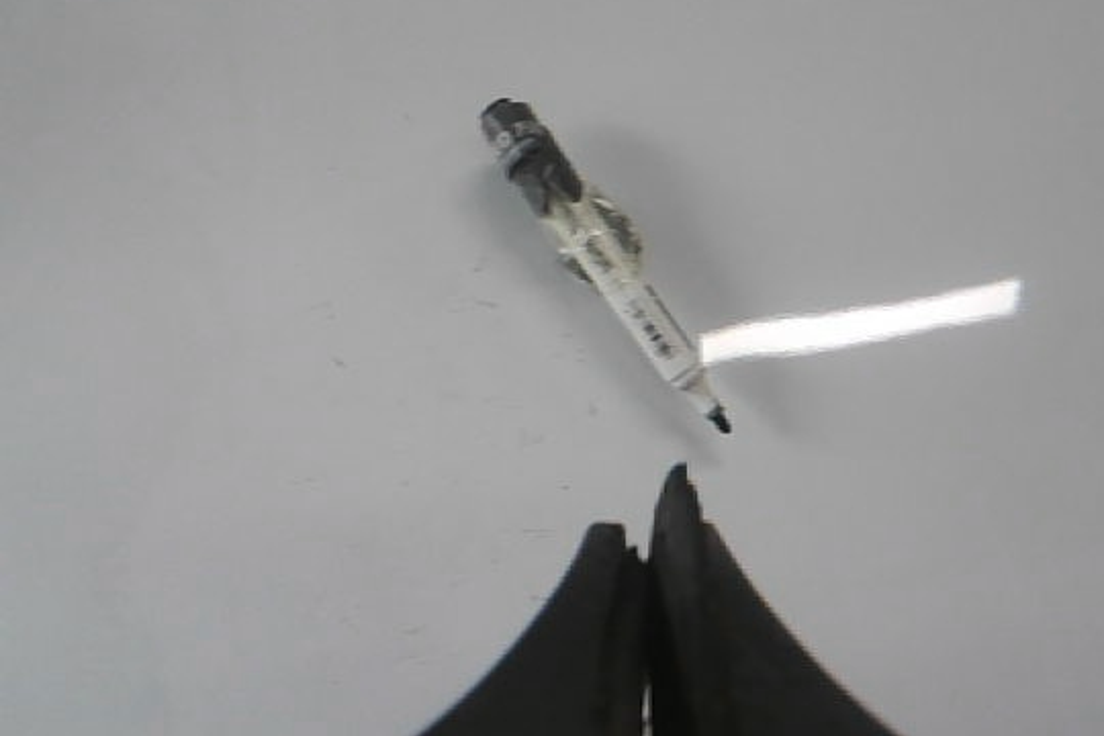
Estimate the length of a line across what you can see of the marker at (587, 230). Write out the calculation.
Physical size ≈ 11.6 cm
Edge pixels: (486, 110), (704, 368)
Size in pixels = sqrt((704 - 486)^2 + (368 - 110)^2) = 338 px
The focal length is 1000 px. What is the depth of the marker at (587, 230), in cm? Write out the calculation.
Depth = focal length * physical size / size in pixels = 1000 * 11.6 / 338 = 34.3 cm
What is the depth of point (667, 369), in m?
0.347
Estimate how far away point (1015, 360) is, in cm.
36.6
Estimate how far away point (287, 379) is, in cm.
36.6
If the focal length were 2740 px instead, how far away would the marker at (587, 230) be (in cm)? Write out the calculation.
Depth = focal length * physical size / size in pixels = 2740 * 11.6 / 338 = 94.0 cm
